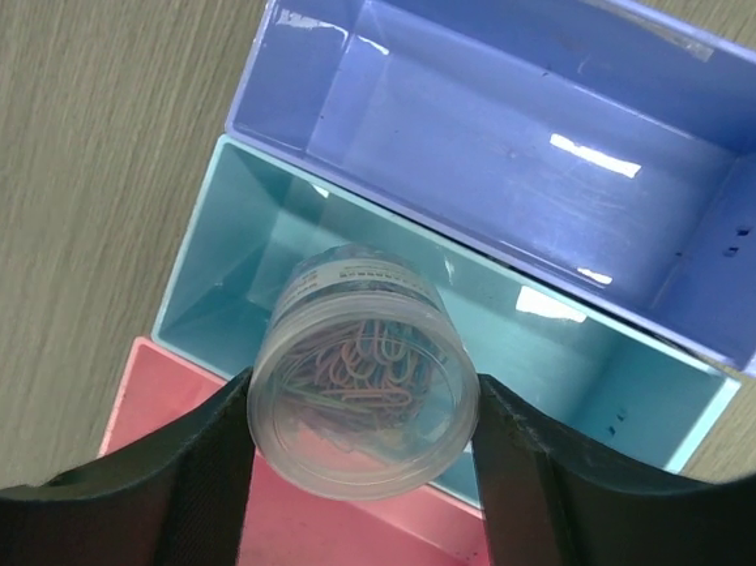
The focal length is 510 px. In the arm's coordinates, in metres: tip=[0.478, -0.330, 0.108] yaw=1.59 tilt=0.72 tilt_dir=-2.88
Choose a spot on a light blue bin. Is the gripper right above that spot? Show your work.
Light blue bin: pixel (597, 374)
Spot straight below the gripper: (370, 378)
Offset right in the image ~ 0.080 m
Offset up in the image ~ -0.020 m
Image right, in the arm's axes = (cos(yaw), sin(yaw)) = (cos(1.59), sin(1.59)) = (-0.019, 1.000)
Image up, in the arm's axes = (-sin(yaw), cos(yaw)) = (-1.000, -0.019)
Move = offset right * image right + offset up * image up = 0.080 * (-0.019, 1.000) + (-0.020) * (-1.000, -0.019) = (0.018, 0.080) m
Target = tip + move = (0.478, -0.330) + (0.018, 0.080) = (0.496, -0.250) m
Distance to move = sqrt(0.018**2 + 0.080**2) = 0.082 m
Lined up (within 0.02 m)? 0.082 >= 0.02, so no
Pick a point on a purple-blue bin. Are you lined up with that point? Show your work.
Purple-blue bin: pixel (594, 142)
Spot straight below the gripper: (370, 378)
Offset right in the image ~ 0.071 m
Offset up in the image ~ 0.075 m
Image right, in the arm's axes = (cos(yaw), sin(yaw)) = (cos(1.59), sin(1.59)) = (-0.019, 1.000)
Image up, in the arm's axes = (-sin(yaw), cos(yaw)) = (-1.000, -0.019)
Move = offset right * image right + offset up * image up = 0.071 * (-0.019, 1.000) + 0.075 * (-1.000, -0.019) = (-0.076, 0.070) m
Target = tip + move = (0.478, -0.330) + (-0.076, 0.070) = (0.402, -0.260) m
Distance to move = sqrt((-0.076)**2 + 0.070**2) = 0.103 m
Lined up (within 0.02 m)? 0.103 >= 0.02, so no
